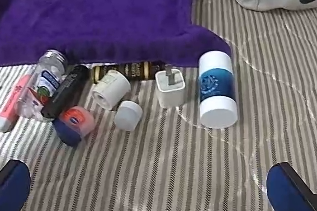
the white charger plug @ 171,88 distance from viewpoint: 27.1 cm
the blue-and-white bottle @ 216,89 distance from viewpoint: 25.8 cm
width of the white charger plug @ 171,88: 2.8 cm
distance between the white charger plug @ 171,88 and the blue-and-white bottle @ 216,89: 4.4 cm
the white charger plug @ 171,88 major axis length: 4.0 cm
